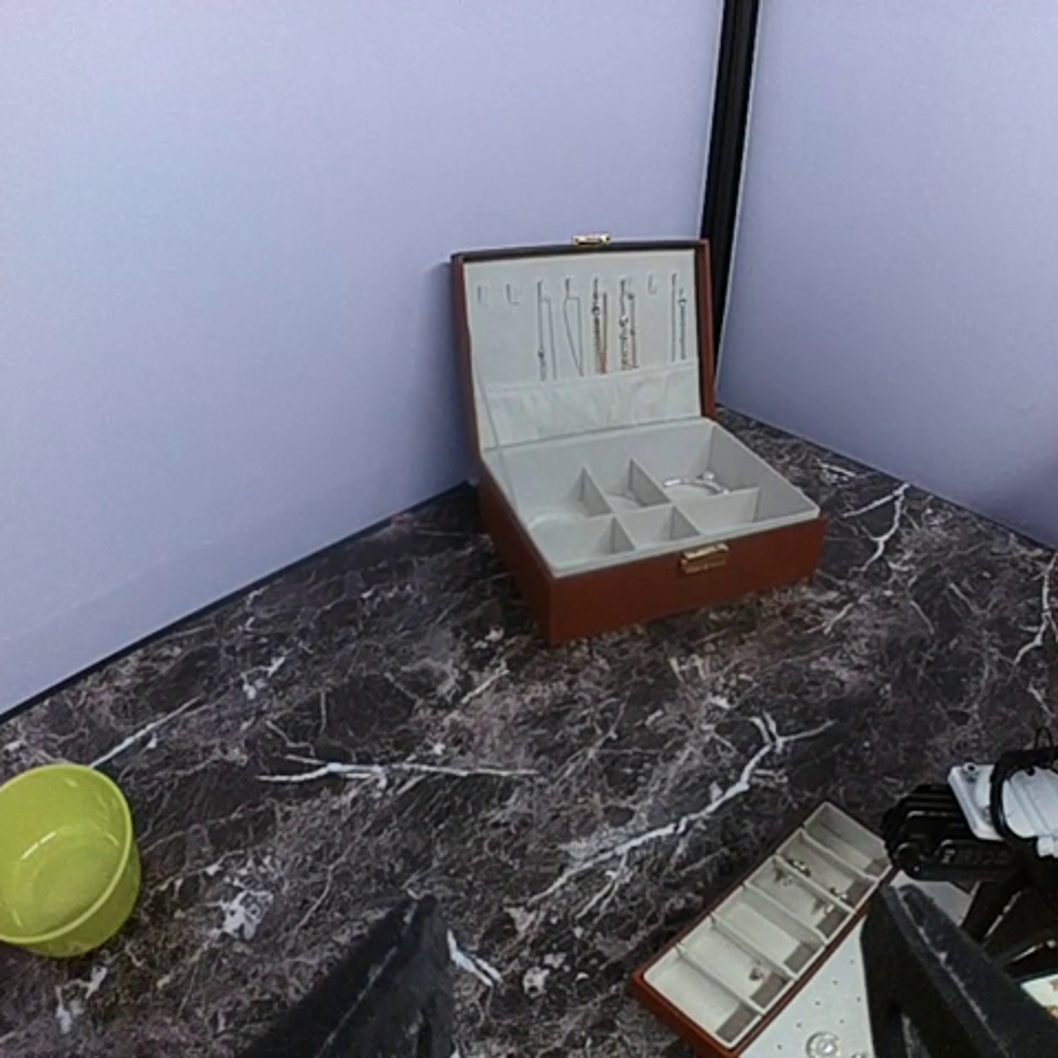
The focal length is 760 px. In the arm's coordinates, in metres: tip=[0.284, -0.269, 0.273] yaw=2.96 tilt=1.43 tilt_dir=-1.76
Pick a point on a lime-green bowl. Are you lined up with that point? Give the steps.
Lime-green bowl: at (47, 860)
Going straight down, the gripper lands: below the image
Gap right in the image: about -0.320 m
Gap up in the image: about 0.108 m
Image right, in the arm's axes = (cos(yaw), sin(yaw)) = (cos(2.96), sin(2.96)) = (-0.984, 0.181)
Image up, in the arm's axes = (-sin(yaw), cos(yaw)) = (-0.181, -0.984)
Move = gap right * image right + gap up * image up = -0.320 * (-0.984, 0.181) + 0.108 * (-0.181, -0.984) = (0.295, -0.164) m
Goal = tip + move = (0.284, -0.269) + (0.295, -0.164) = (0.579, -0.433) m
Distance to move = sqrt(0.295^2 + (-0.164)^2) = 0.338 m
Lined up (within 0.02 m)? 0.338 >= 0.02, so no
